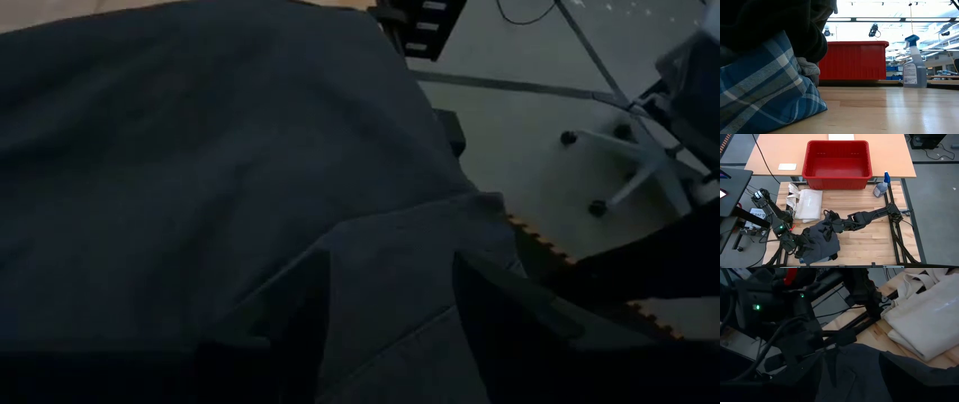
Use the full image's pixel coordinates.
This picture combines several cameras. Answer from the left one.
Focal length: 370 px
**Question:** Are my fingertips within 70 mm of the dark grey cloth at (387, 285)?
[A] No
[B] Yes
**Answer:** [B] Yes

